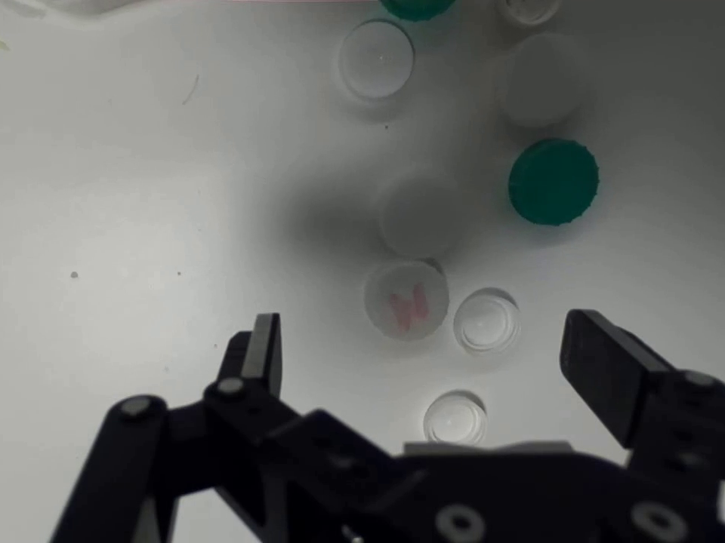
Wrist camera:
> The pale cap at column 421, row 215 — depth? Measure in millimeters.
244 millimeters, roughly.
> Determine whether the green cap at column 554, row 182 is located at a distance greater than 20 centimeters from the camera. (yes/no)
Yes.
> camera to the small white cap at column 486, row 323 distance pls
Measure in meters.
That's 0.26 meters.
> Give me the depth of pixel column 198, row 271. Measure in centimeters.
23 centimeters.
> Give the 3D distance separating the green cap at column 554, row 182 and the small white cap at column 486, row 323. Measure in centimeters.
I get 7 centimeters.
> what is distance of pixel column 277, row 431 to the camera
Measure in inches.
4 inches, roughly.
